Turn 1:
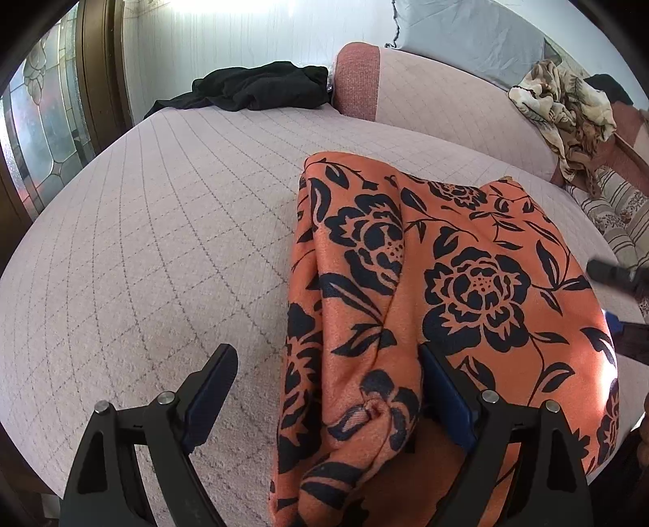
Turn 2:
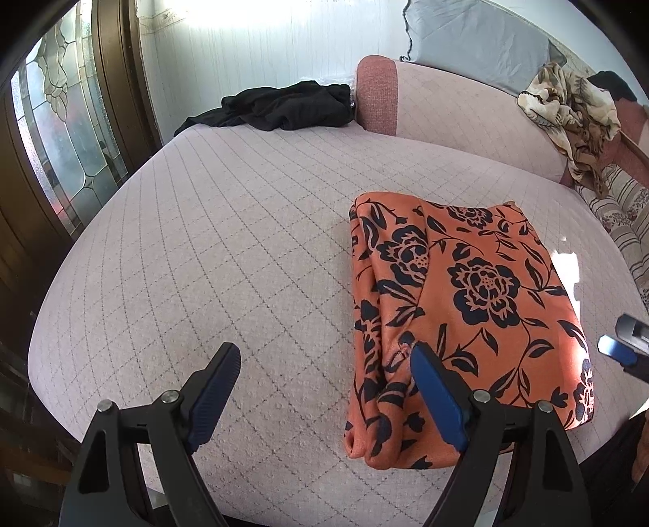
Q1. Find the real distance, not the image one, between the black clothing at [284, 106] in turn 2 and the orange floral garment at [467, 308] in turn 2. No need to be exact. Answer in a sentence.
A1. I get 22 in.

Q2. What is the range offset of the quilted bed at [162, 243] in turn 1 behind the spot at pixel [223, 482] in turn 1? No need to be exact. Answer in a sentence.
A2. It's 4 in deeper.

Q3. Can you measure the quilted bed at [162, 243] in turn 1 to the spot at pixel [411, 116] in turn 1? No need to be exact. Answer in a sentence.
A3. That's roughly 24 in.

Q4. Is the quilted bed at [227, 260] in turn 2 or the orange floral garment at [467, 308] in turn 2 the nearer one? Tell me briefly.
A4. Should be the orange floral garment.

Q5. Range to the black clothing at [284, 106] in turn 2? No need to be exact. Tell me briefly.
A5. Depth: 19 in.

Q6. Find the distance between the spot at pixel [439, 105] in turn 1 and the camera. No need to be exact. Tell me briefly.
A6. Maybe 18 in.

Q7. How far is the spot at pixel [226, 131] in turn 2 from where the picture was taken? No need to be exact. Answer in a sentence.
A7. The spot at pixel [226, 131] in turn 2 sits about 20 in away.

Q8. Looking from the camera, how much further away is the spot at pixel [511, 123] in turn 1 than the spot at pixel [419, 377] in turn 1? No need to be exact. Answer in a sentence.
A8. The gap is 14 in.

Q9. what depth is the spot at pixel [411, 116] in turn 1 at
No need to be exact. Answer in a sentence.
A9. The camera is 19 in from the spot at pixel [411, 116] in turn 1.

